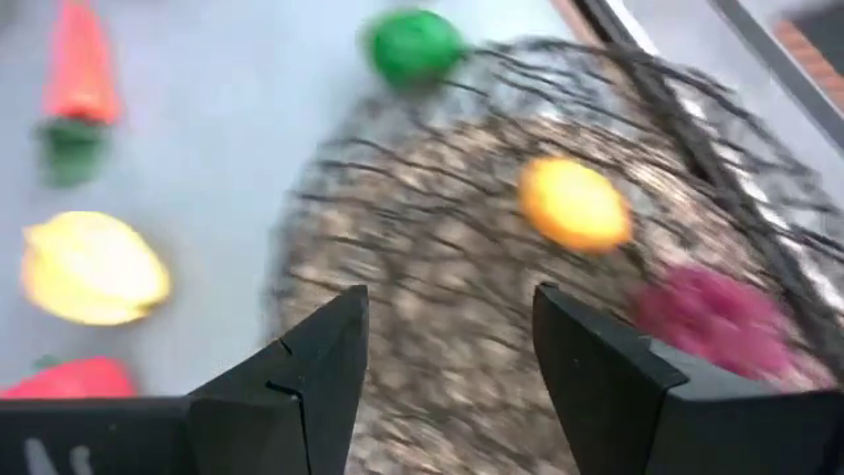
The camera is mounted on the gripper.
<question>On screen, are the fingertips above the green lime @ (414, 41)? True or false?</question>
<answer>False.</answer>
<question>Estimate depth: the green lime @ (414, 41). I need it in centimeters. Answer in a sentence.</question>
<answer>That's 34.0 cm.</answer>
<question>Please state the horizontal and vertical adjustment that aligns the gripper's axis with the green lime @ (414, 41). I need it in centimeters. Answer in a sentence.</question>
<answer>Move 1.5 cm left and 7.8 cm up.</answer>
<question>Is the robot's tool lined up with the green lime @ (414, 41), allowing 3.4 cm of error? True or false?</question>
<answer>false</answer>
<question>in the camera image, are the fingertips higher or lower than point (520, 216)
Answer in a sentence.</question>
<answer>The fingertips are lower in the camera image.</answer>
